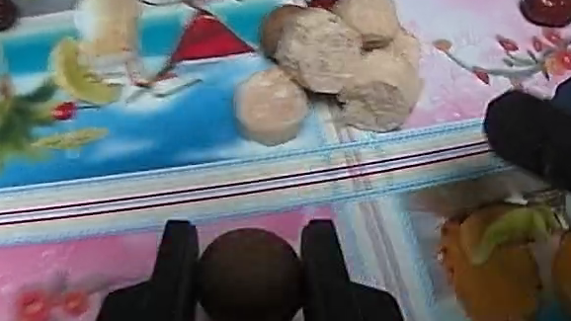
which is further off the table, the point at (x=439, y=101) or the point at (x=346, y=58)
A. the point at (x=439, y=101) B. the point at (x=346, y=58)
B.
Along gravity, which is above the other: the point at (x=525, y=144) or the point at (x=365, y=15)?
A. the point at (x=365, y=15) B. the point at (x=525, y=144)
B.
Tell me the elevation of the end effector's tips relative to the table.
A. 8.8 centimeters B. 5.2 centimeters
B.
